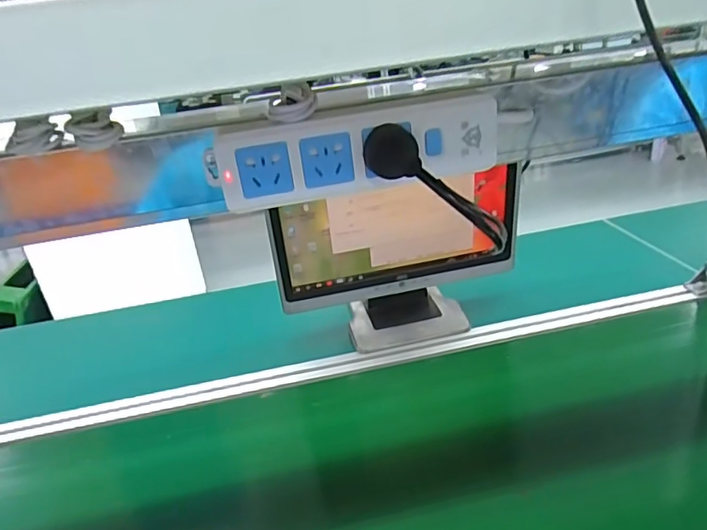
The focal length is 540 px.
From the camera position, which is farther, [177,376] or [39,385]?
[177,376]

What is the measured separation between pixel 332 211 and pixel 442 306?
25.5 centimetres

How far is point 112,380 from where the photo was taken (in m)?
1.051

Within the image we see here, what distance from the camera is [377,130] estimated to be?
0.360 meters

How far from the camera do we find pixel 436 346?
0.821 m

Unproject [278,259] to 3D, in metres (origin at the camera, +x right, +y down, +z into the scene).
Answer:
(-0.110, -0.009, 0.785)

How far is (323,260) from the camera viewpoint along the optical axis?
2.643 ft

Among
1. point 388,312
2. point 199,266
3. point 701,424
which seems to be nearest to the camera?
point 388,312

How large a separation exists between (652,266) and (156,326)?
3.101ft

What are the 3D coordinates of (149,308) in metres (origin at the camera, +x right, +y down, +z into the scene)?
(-0.405, 0.085, 1.067)

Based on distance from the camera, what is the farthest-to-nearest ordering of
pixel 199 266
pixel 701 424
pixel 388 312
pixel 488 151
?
pixel 199 266, pixel 701 424, pixel 388 312, pixel 488 151

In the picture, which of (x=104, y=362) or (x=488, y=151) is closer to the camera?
(x=488, y=151)

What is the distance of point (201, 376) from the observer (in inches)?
44.31

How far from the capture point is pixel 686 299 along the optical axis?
2.829 feet

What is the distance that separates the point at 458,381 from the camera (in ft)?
3.418

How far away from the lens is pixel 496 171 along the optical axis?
0.785 m

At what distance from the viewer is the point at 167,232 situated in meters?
2.289

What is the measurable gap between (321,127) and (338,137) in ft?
0.043

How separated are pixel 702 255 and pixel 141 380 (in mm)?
1052

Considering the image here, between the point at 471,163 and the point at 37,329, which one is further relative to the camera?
the point at 37,329

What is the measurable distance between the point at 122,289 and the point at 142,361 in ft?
3.756

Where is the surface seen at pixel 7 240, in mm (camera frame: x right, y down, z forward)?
(-673, -47, 1048)

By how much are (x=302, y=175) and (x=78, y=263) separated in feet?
6.069
